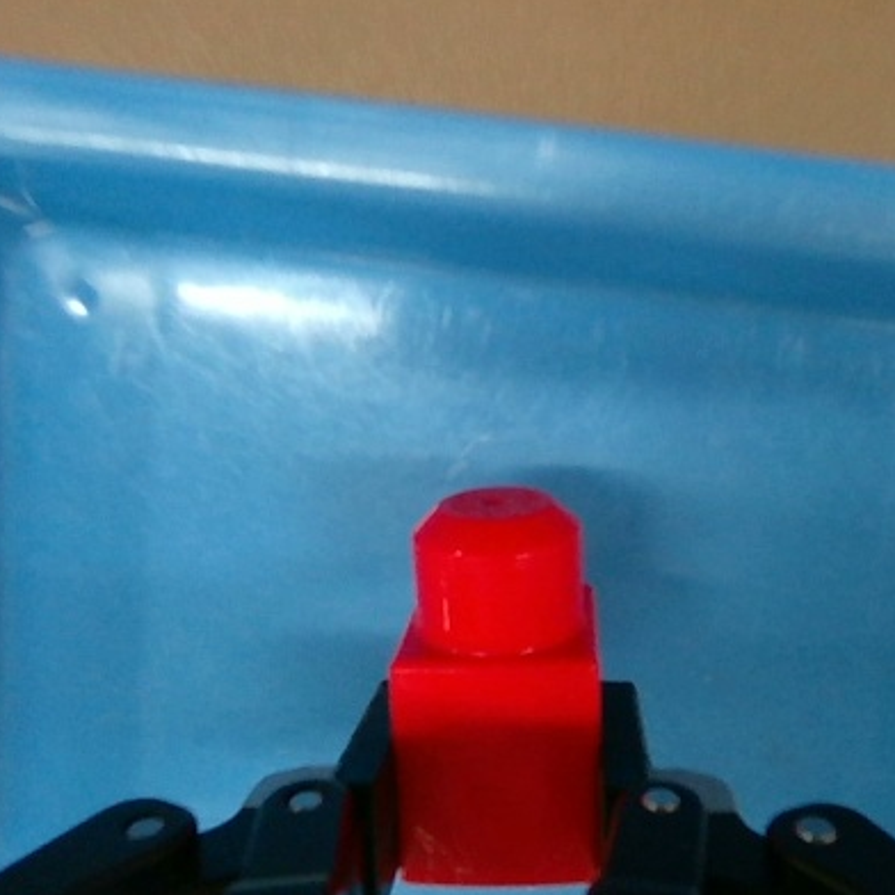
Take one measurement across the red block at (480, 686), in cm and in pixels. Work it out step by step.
Physical size ≈ 3.1 cm
Endpoints: (391, 690), (599, 682)
Size in the image = √((599 - 391)² + (690 - 682)²) = 208 px
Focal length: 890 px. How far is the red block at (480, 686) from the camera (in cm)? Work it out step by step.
Distance = focal length · physical size / size in the image = 890 · 3.1 / 208 = 13.3 cm
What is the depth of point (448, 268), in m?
0.16
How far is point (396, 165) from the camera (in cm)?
13.5
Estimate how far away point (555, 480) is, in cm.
17.2
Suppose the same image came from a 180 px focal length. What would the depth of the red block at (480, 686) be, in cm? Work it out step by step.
Distance = focal length · physical size / size in the image = 180 · 3.1 / 208 = 2.7 cm
